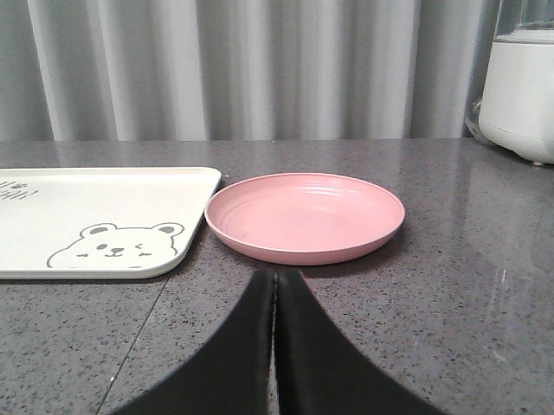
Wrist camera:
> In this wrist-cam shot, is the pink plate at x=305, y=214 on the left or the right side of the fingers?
right
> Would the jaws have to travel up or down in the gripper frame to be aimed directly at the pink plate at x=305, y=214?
down
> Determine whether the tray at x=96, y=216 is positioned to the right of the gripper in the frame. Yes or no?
no
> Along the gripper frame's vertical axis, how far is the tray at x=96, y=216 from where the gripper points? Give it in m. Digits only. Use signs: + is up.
-0.119
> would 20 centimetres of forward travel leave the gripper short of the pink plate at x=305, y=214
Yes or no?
yes
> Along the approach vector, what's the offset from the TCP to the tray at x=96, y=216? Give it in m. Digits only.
0.329
